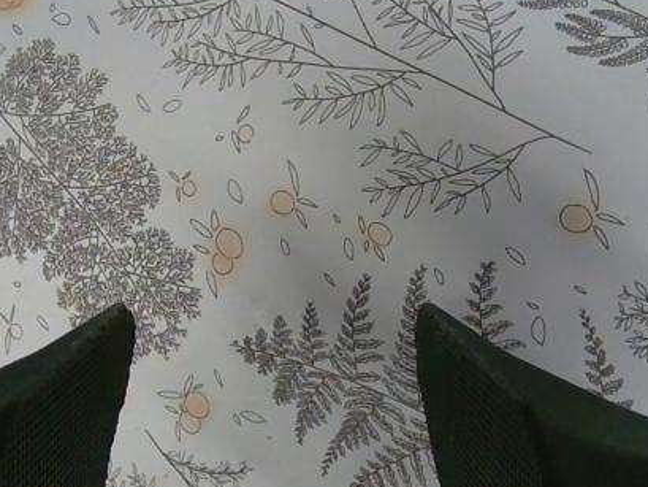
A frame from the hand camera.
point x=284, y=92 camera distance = 20.2 centimetres.
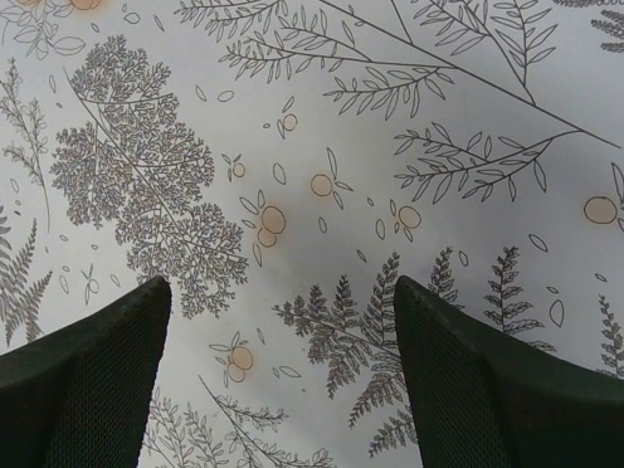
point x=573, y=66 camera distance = 14.6 centimetres.
